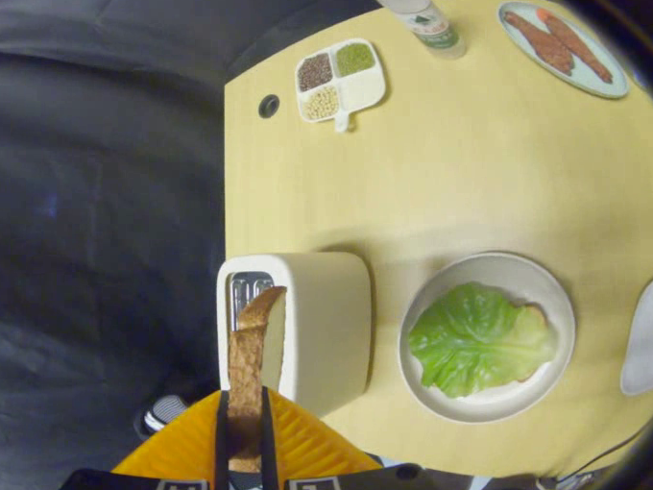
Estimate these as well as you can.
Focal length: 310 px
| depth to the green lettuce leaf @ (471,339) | 310mm |
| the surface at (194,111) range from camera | 725mm |
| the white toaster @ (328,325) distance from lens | 315mm |
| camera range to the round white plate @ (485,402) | 295mm |
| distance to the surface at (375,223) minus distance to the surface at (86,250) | -150mm |
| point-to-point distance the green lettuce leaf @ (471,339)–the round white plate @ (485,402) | 96mm |
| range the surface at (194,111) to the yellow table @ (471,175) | 711mm |
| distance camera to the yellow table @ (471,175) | 343mm |
